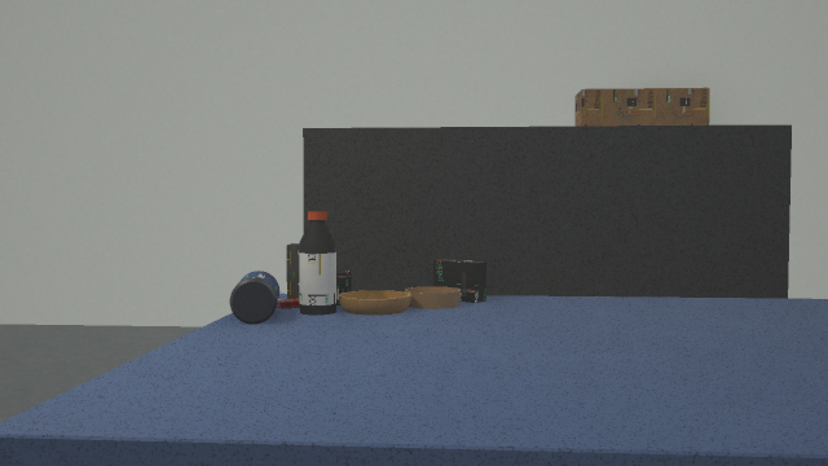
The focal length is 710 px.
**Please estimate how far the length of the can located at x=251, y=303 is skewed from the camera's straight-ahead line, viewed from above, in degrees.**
9 deg

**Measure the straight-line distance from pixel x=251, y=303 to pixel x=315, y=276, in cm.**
12.2 cm

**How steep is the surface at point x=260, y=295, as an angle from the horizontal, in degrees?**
90 deg

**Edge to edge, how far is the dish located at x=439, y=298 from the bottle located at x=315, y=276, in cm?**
12.5 cm

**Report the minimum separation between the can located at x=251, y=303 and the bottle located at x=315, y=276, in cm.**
3.1 cm

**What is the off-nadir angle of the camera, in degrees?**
88 deg

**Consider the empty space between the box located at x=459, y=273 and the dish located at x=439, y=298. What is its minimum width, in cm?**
1.9 cm

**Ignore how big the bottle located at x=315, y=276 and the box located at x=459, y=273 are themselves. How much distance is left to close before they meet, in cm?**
22.3 cm

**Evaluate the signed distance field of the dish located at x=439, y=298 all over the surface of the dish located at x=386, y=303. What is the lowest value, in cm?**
0.7 cm

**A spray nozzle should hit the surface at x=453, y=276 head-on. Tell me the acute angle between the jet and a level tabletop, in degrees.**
0 deg

